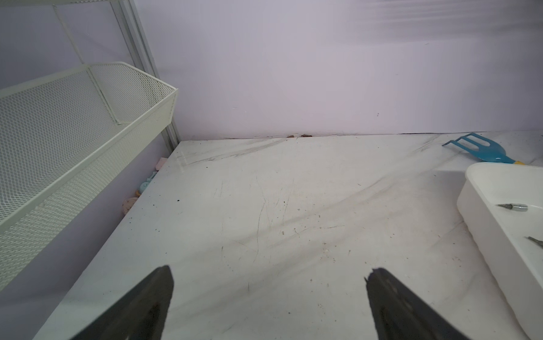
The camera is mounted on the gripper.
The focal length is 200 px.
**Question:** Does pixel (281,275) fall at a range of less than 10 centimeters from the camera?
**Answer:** no

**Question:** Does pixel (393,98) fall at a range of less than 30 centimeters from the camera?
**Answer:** no

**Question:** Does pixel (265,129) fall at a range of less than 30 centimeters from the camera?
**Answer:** no

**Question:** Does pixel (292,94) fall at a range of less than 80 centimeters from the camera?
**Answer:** yes

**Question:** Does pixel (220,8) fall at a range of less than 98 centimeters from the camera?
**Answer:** yes

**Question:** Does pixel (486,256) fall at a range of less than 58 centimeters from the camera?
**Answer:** yes

